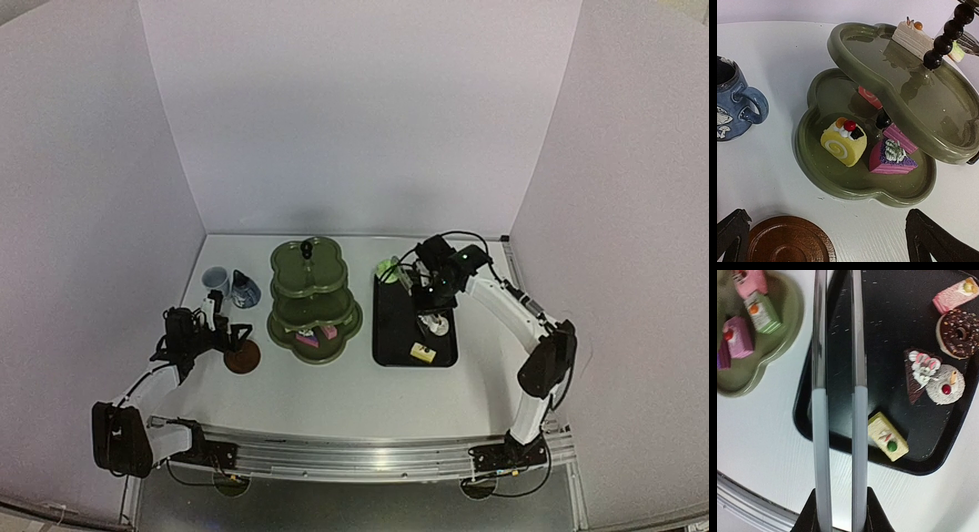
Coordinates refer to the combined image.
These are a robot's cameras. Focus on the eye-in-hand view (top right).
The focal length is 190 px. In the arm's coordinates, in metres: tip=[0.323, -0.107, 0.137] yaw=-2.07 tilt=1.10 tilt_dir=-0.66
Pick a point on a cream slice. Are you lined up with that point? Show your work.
Cream slice: at (909, 37)
Where the gripper would land if lowered straight down: (794, 233)
Offset right in the picture ≈ 0.118 m
Offset up in the picture ≈ 0.237 m
Picture right, in the arm's axes = (cos(yaw), sin(yaw)) = (cos(-2.07), sin(-2.07)) = (-0.479, -0.878)
Picture up, in the arm's axes = (-sin(yaw), cos(yaw)) = (0.878, -0.479)
Move = offset right × picture right + offset up × picture up = 0.118 × (-0.479, -0.878) + 0.237 × (0.878, -0.479) = (0.152, -0.217) m
Goal = tip + move = (0.323, -0.107) + (0.152, -0.217) = (0.475, -0.324) m
Length of the move = √(0.152² + (-0.217)²) = 0.265 m
Lined up (within 0.02 m)? 0.265 ≥ 0.02, so no
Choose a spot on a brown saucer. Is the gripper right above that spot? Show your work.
Brown saucer: at (789, 242)
Where the gripper would land if lowered straight down: (794, 233)
Offset right in the picture ≈ -0.005 m
Offset up in the picture ≈ -0.010 m
Picture right, in the arm's axes = (cos(yaw), sin(yaw)) = (cos(-2.07), sin(-2.07)) = (-0.479, -0.878)
Picture up, in the arm's axes = (-sin(yaw), cos(yaw)) = (0.878, -0.479)
Move = offset right × picture right + offset up × picture up = -0.005 × (-0.479, -0.878) + (-0.010) × (0.878, -0.479) = (-0.006, 0.009) m
Goal = tip + move = (0.323, -0.107) + (-0.006, 0.009) = (0.317, -0.098) m
Length of the move = √((-0.006)² + 0.009²) = 0.011 m
Lined up (within 0.02 m)? 0.011 < 0.02, so yes
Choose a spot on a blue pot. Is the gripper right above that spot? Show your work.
Blue pot: at (719, 99)
Where the gripper would land if lowered straight down: (794, 233)
Offset right in the picture ≈ -0.108 m
Offset up in the picture ≈ 0.120 m
Picture right, in the arm's axes = (cos(yaw), sin(yaw)) = (cos(-2.07), sin(-2.07)) = (-0.479, -0.878)
Picture up, in the arm's axes = (-sin(yaw), cos(yaw)) = (0.878, -0.479)
Move = offset right × picture right + offset up × picture up = -0.108 × (-0.479, -0.878) + 0.120 × (0.878, -0.479) = (0.157, 0.037) m
Goal = tip + move = (0.323, -0.107) + (0.157, 0.037) = (0.480, -0.070) m
Length of the move = √(0.157² + 0.037²) = 0.161 m
Lined up (within 0.02 m)? 0.161 ≥ 0.02, so no
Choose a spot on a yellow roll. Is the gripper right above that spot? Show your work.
Yellow roll: at (843, 141)
Where the gripper would land if lowered straight down: (794, 233)
Offset right in the picture ≈ 0.048 m
Offset up in the picture ≈ 0.111 m
Picture right, in the arm's axes = (cos(yaw), sin(yaw)) = (cos(-2.07), sin(-2.07)) = (-0.479, -0.878)
Picture up, in the arm's axes = (-sin(yaw), cos(yaw)) = (0.878, -0.479)
Move = offset right × picture right + offset up × picture up = 0.048 × (-0.479, -0.878) + 0.111 × (0.878, -0.479) = (0.074, -0.095) m
Goal = tip + move = (0.323, -0.107) + (0.074, -0.095) = (0.397, -0.202) m
Length of the move = √(0.074² + (-0.095)²) = 0.120 m
Lined up (within 0.02 m)? 0.120 ≥ 0.02, so no
